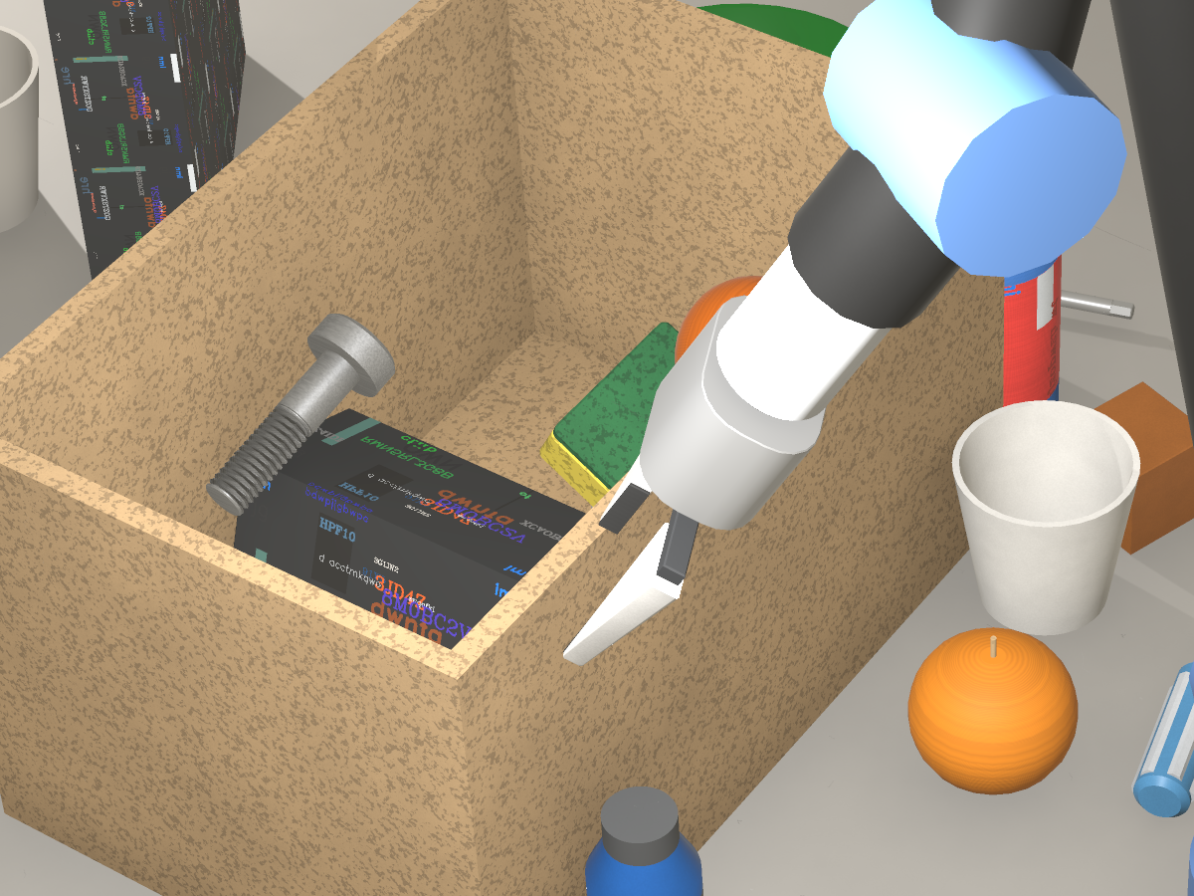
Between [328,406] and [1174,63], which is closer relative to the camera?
[1174,63]

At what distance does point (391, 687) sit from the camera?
1602 millimetres

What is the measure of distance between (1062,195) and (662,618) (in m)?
0.46

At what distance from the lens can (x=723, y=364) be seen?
4.454 ft

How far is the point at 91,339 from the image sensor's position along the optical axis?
174.7 cm

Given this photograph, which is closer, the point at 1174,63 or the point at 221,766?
the point at 1174,63

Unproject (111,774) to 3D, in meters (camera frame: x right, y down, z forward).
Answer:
(-0.197, 0.132, 1.764)

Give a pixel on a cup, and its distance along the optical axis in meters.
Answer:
(1045, 511), 1.910 meters

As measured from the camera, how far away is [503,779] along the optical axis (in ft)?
5.35

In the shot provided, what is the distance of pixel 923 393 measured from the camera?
1824 mm

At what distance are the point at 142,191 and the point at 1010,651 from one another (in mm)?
491

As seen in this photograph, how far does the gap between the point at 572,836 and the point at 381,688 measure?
132mm

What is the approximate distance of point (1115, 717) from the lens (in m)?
1.84

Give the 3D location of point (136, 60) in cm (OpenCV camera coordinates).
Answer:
(-20.8, -17.5, 197.1)

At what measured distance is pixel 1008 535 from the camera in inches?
72.25

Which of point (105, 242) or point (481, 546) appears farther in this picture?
point (105, 242)

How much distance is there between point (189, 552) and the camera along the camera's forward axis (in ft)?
5.35

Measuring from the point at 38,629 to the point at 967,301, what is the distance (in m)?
0.41
